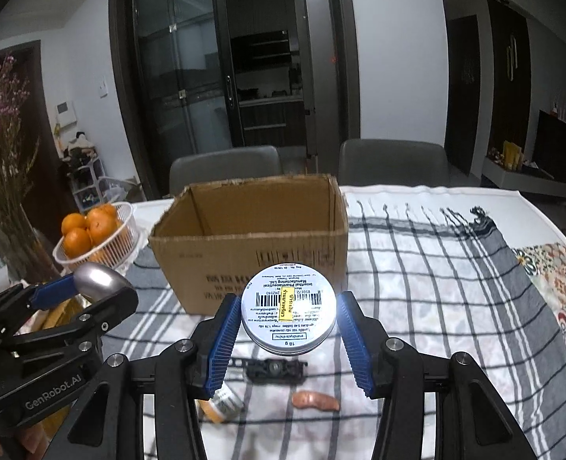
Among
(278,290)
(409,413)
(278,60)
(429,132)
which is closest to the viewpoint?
(409,413)

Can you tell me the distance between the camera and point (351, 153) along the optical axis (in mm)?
660

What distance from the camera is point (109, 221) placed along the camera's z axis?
42.6cm

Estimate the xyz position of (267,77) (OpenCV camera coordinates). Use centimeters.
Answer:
(-24.2, -222.6, 304.4)

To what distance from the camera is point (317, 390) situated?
0.234 meters

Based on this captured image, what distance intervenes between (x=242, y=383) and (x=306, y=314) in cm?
20.9

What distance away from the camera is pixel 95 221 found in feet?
1.344

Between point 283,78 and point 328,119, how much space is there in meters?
2.158

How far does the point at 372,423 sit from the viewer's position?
7.40 inches

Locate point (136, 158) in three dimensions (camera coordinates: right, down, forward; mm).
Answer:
(-1060, -525, 1482)

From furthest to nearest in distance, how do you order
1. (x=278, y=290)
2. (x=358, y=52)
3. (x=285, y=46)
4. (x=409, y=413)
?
1. (x=285, y=46)
2. (x=358, y=52)
3. (x=278, y=290)
4. (x=409, y=413)

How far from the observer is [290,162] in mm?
2943

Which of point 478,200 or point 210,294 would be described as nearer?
point 210,294

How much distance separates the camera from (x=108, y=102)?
1218 mm

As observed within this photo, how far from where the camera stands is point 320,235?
22.9 centimetres

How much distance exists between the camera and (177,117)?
56.16 inches

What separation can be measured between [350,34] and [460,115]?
7.358ft

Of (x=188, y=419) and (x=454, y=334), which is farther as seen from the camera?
(x=454, y=334)

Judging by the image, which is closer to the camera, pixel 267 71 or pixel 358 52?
pixel 358 52

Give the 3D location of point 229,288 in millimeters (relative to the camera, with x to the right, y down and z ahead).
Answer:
(-66, 71, 287)

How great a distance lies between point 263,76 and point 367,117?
99.11 inches

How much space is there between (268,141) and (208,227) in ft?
10.132

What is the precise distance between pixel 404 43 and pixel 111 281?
1573mm
